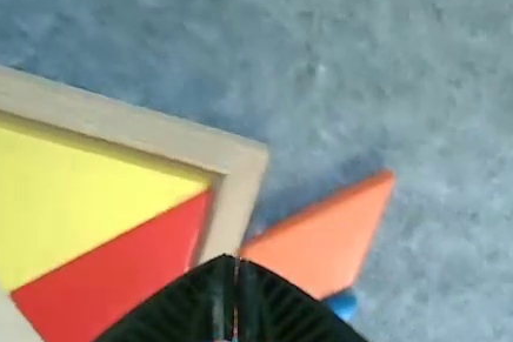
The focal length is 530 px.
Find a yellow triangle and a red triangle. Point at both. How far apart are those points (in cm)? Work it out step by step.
Yellow triangle: pixel (35, 193), depth ≈ 14.7 cm
Red triangle: pixel (82, 296), depth ≈ 15.6 cm
Difference in the image plane ≈ 3.2 cm
Depth difference = 15.6 − 14.7 = 0.9 cm
Straight-line distance = √(difference in the image plane² + depth difference²) = √(3.2² + 0.9²) = 3.3 cm
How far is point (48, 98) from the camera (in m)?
0.14
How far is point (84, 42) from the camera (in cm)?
14.6
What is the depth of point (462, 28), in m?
0.15
